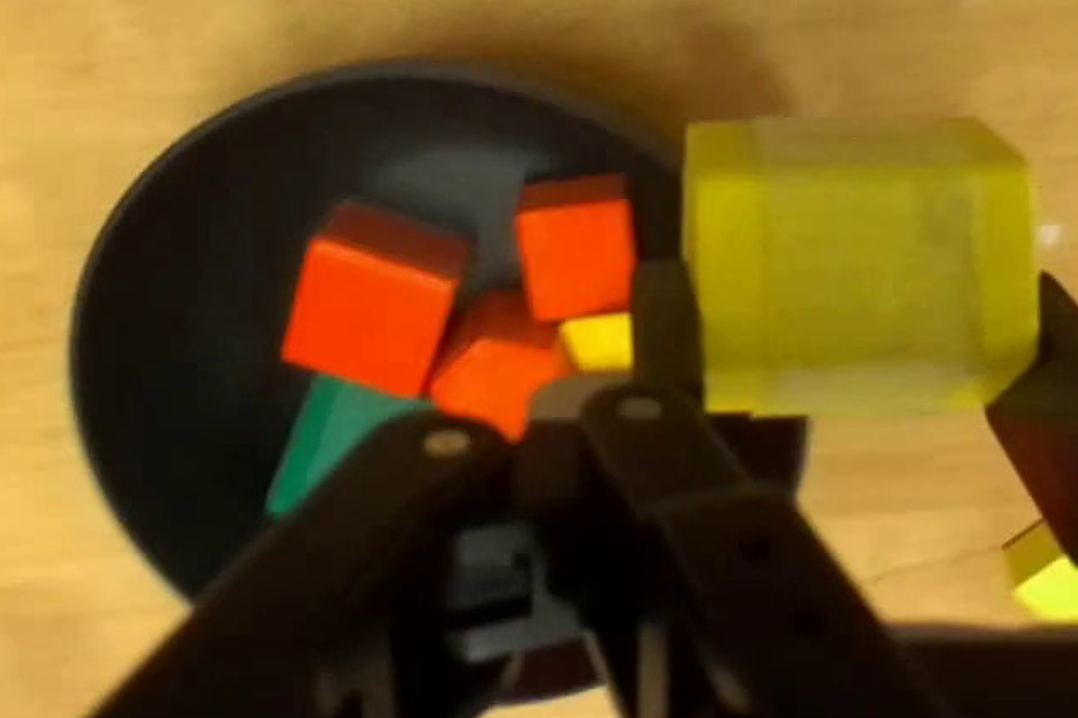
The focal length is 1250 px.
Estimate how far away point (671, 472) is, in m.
0.114
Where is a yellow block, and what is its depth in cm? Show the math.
Position in the image: (857, 216)
Edges: (690, 268), (1036, 263)
Size in the image = sqrt((1036 - 690)**2 + (268 - 263)**2) = 346 px
Physical size ~ 4.2 cm
Distance from the camera = focal length * physical size / size in the image = 1250 * 4.2 / 346 = 15.2 cm
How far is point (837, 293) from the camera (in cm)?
15.2
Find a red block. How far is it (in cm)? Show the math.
Position in the image: (387, 262)
Edges: (345, 378), (400, 217)
Size in the image = sqrt((400 - 345)**2 + (378 - 217)**2) = 170 px
Physical size ~ 4.4 cm
Distance from the camera = focal length * physical size / size in the image = 1250 * 4.4 / 170 = 32.4 cm
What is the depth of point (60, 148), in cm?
33.6
